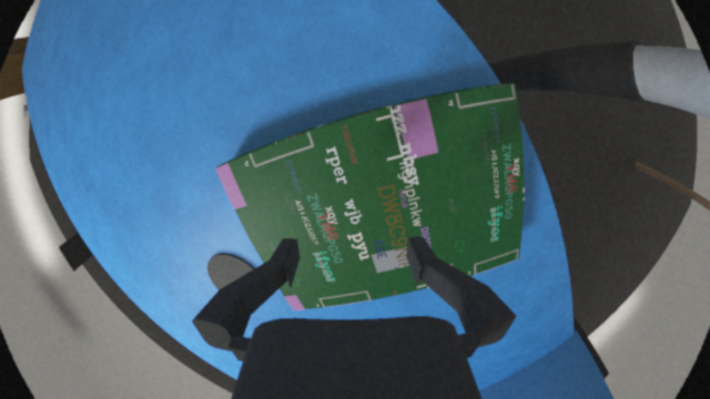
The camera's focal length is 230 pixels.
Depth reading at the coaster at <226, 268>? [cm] 25.1 centimetres
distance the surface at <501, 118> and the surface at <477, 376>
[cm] 54.1 centimetres
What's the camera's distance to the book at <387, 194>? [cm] 17.4 centimetres
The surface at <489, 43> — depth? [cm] 80.1 centimetres
